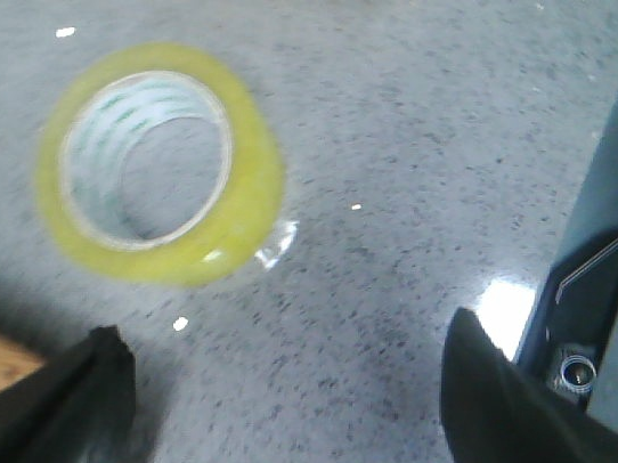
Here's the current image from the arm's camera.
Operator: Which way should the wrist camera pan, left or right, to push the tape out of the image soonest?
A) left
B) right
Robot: B) right
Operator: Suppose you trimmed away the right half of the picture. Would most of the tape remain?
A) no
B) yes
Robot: B) yes
